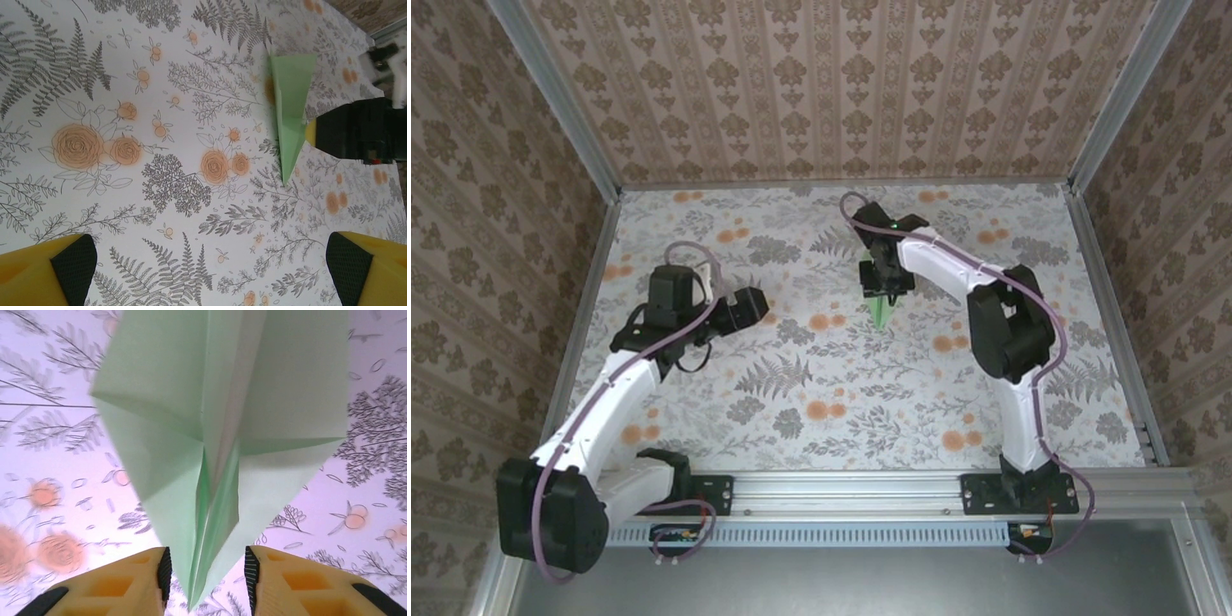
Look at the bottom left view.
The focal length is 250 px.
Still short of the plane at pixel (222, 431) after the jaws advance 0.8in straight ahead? Yes
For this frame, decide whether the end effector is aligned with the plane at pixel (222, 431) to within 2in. Yes
